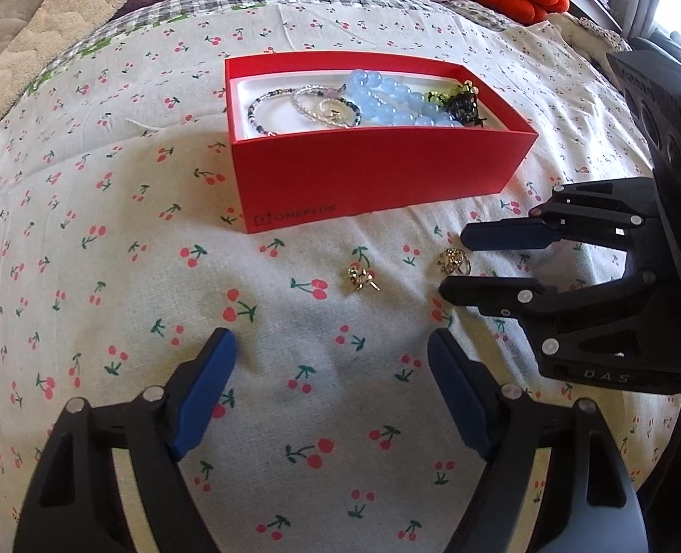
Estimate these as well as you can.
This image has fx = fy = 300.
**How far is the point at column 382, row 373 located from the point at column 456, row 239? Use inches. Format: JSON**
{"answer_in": 3.5}

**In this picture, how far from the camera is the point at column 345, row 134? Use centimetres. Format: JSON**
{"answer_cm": 10.7}

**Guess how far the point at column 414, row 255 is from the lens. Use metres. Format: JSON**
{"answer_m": 0.151}

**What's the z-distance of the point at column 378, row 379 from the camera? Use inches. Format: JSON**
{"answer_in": 4.8}

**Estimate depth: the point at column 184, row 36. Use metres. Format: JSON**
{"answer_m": 0.203}

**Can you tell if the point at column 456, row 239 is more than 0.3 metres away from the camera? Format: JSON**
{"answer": false}

